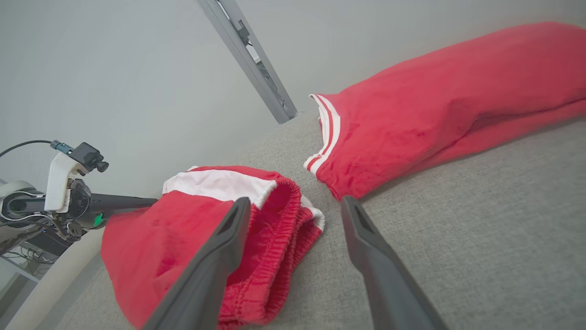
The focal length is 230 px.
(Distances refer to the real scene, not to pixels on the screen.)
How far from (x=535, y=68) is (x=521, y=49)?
0.03 metres

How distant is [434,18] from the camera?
494mm

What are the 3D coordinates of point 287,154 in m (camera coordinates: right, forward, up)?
(-0.005, 0.260, 0.034)

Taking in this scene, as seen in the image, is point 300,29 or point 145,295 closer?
point 145,295

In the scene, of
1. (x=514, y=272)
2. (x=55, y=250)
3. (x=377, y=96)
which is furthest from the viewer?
(x=55, y=250)

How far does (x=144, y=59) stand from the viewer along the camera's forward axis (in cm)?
53.7

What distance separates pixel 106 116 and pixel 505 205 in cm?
84.0

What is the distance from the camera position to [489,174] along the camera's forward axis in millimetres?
130

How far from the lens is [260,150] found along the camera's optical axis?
316 mm

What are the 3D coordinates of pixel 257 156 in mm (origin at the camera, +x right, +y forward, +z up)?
(-47, 299, 36)

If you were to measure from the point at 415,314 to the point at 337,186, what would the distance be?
0.346 ft

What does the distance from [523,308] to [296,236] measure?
11.7cm

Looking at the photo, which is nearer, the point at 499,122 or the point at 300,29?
the point at 499,122

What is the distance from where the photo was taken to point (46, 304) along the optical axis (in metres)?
0.34

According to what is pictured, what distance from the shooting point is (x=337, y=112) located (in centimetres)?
22.2

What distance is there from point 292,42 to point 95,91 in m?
0.53

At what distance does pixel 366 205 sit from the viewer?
0.16 m

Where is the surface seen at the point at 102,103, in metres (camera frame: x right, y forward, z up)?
(-0.520, 0.600, 0.219)

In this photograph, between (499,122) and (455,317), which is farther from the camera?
(499,122)

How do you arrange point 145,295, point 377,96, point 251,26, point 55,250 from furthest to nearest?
1. point 55,250
2. point 251,26
3. point 377,96
4. point 145,295

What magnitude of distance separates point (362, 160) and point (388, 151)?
18mm

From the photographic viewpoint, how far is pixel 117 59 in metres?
0.53

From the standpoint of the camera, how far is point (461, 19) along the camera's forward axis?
1.617 ft
